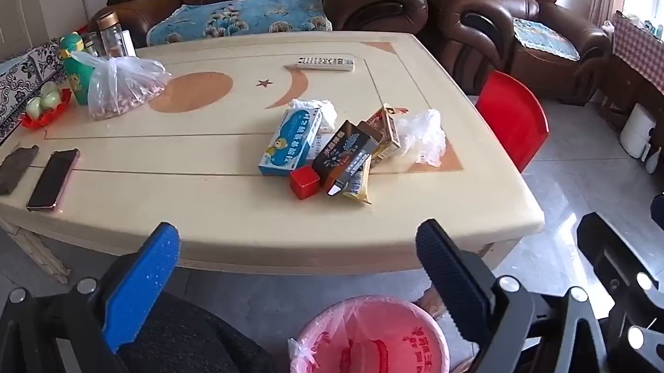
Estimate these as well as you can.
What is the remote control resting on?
The table
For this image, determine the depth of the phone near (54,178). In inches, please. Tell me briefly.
Its depth is about 15.7 inches.
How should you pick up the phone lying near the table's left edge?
Grip it gently by its sides, without pressing the screen
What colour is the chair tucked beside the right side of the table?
Red
